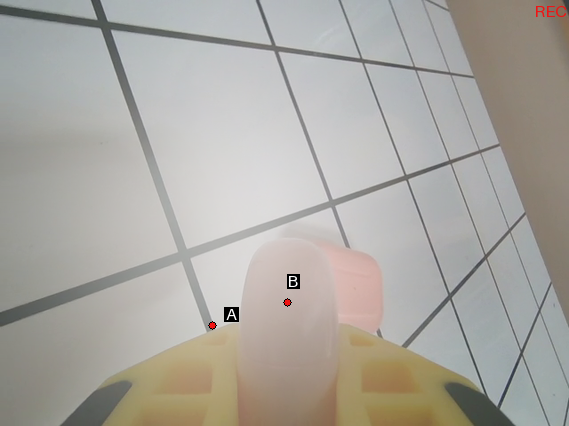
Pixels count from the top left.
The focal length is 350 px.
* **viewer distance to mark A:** 143 millimeters
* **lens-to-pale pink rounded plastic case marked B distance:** 69 millimeters
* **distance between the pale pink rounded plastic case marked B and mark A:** 85 millimeters
